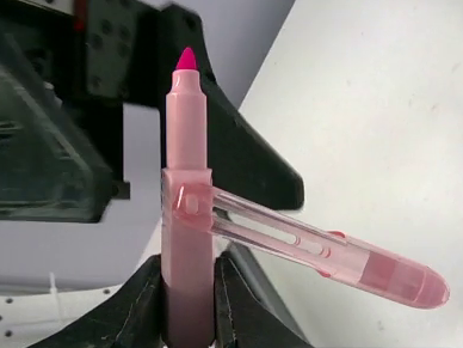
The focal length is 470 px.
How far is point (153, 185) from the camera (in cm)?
79.9
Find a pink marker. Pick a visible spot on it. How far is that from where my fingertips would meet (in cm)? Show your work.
Where the fingertips would meet: pixel (190, 267), depth ≈ 14.9 cm
Pink marker: pixel (345, 258), depth ≈ 13.5 cm
Forward = object depth − fingertip depth = 13.5 − 14.9 = -1.4 cm
Right of the fingertips ≈ 4.5 cm
Down from the fingertips ≈ -0.4 cm
Distance = √(forward² + right² + down²) = √((-1.4)² + 4.5² + (-0.4)²) = 4.7 cm
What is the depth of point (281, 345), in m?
0.079
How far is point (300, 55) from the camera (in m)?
0.611
